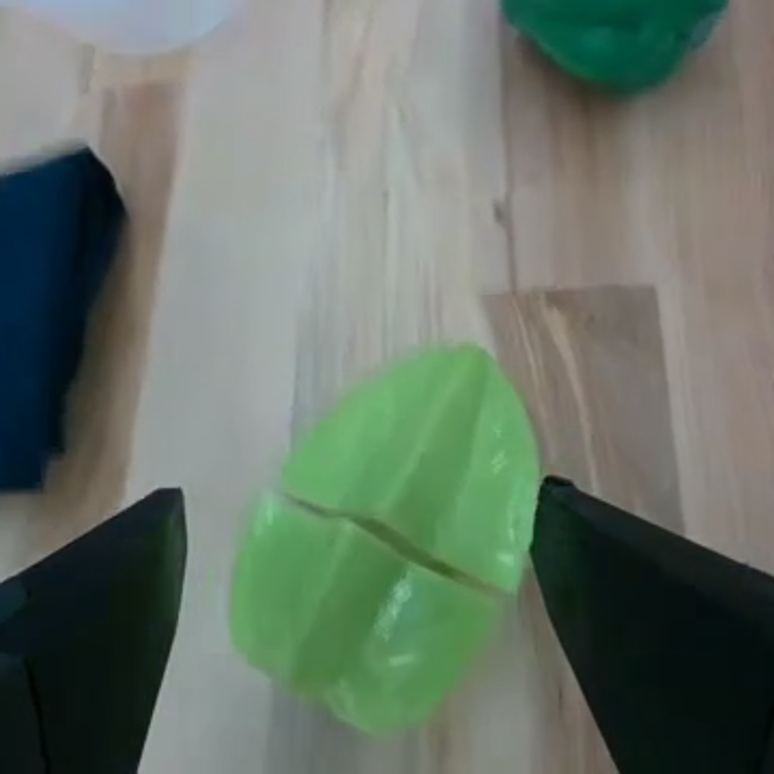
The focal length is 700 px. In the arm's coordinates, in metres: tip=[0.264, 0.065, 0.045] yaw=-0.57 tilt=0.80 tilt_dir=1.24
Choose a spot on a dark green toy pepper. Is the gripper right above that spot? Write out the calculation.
Dark green toy pepper: pixel (622, 41)
Where the gripper would land: (365, 535)
Error right in the picture ~ 0.065 m
Error up in the picture ~ 0.114 m
Picture right, in the arm's axes = (cos(yaw), sin(yaw)) = (cos(-0.57), sin(-0.57)) = (0.842, -0.540)
Picture up, in the arm's axes = (-sin(yaw), cos(yaw)) = (0.540, 0.842)
Move = error right * picture right + error up * picture up = 0.065 * (0.842, -0.540) + 0.114 * (0.540, 0.842) = (0.116, 0.061) m
Goal = tip + move = (0.264, 0.065) + (0.116, 0.061) = (0.380, 0.126) m
Distance to move = sqrt(0.116**2 + 0.061**2) = 0.131 m
Lined up (within 0.02 m)? 0.131 >= 0.02, so no
